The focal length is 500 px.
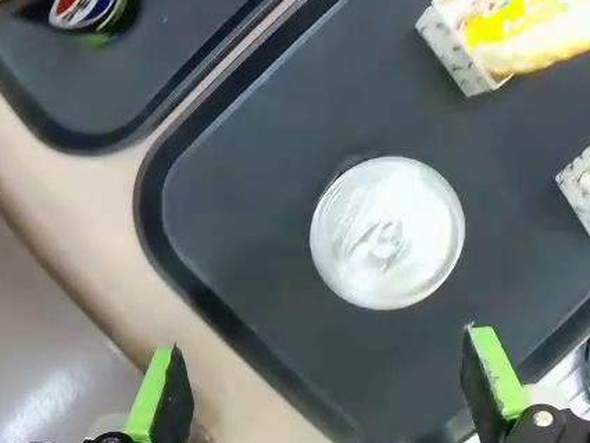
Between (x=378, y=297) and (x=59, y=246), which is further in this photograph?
(x=59, y=246)

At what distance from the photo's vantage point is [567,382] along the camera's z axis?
0.455m

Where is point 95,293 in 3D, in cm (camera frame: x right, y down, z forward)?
(-13.1, 4.7, 30.7)

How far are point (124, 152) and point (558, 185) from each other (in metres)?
0.264

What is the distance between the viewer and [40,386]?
32.2cm

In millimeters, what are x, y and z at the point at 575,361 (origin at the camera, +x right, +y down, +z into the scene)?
(288, 146, 448)

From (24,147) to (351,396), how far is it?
267mm

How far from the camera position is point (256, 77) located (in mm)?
276

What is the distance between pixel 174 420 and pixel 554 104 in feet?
0.869

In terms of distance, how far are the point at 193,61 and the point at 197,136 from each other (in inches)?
1.74

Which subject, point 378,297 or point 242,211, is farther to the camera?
point 242,211

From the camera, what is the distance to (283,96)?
0.277m

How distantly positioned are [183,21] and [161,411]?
23.2cm

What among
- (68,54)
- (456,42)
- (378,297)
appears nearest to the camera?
(378,297)

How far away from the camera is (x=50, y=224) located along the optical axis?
302 mm

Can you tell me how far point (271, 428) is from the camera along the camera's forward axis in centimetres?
31.5

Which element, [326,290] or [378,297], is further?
[326,290]

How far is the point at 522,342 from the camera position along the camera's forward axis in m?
0.292

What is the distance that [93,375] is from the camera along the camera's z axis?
0.316 metres

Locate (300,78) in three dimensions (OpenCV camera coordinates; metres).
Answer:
(0.003, -0.081, 0.274)

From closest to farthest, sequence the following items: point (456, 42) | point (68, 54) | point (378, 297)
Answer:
point (378, 297), point (456, 42), point (68, 54)

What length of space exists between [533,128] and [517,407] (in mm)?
221

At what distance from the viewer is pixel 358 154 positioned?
279mm
